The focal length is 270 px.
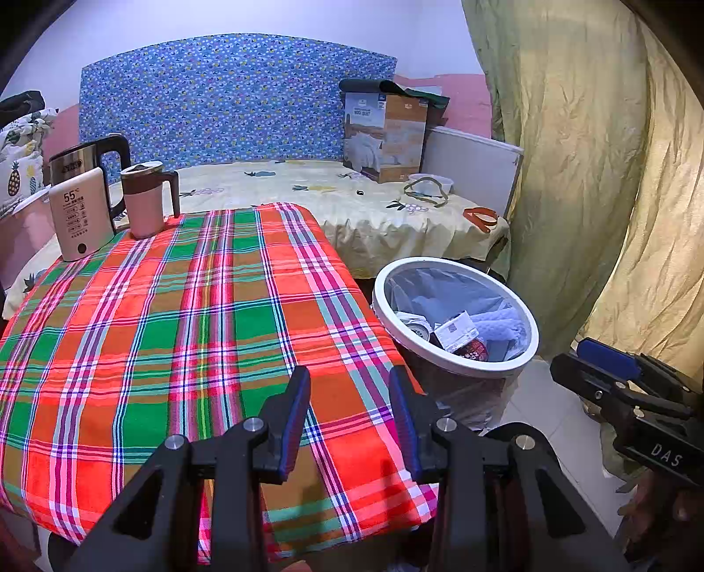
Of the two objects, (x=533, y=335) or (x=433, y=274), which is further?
(x=433, y=274)

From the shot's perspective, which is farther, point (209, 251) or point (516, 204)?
point (516, 204)

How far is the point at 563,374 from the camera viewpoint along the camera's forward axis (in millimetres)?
113

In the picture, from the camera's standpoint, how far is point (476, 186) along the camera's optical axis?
1123 mm

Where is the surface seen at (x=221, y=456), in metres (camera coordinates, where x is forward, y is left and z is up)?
(0.060, 0.035, -0.042)

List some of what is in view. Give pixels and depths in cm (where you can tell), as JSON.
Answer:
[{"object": "yellow-green curtain", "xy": [594, 176]}, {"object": "bed", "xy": [352, 207], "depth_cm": 82.1}, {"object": "plaid tablecloth", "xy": [175, 316], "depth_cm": 25.2}, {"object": "cardboard box", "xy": [387, 137], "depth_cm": 115.9}, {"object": "pink mug", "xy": [144, 198], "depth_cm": 35.5}, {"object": "kettle", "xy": [83, 211]}]

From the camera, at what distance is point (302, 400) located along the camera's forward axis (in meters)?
0.099

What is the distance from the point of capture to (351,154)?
1.419 meters

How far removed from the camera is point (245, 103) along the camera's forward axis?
109.4 cm

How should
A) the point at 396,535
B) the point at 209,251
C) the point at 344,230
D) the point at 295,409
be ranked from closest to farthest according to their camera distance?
the point at 295,409 → the point at 396,535 → the point at 209,251 → the point at 344,230

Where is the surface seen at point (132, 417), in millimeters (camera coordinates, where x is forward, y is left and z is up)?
(151, 172, -91)

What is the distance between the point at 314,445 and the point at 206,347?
0.136m

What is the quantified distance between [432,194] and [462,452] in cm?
132.0

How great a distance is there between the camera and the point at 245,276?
0.327 metres

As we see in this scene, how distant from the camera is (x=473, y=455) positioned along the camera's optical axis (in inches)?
2.43

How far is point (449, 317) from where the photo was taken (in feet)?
1.468

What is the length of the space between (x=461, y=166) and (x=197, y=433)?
1.458 meters

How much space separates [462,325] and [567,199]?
876 millimetres
